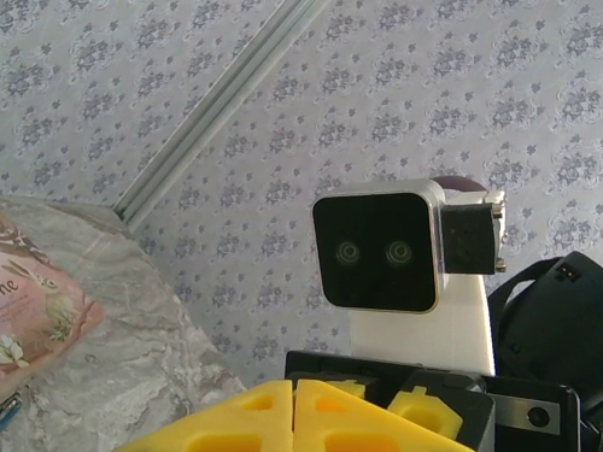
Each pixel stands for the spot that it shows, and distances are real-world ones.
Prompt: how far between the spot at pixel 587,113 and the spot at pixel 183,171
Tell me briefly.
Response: My estimate is 0.640 meters.

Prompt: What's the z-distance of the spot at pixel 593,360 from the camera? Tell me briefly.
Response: Roughly 0.198 meters.

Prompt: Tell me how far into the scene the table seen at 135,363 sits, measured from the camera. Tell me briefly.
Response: Approximately 0.581 meters.

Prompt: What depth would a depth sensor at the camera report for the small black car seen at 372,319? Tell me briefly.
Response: I don't see a small black car.

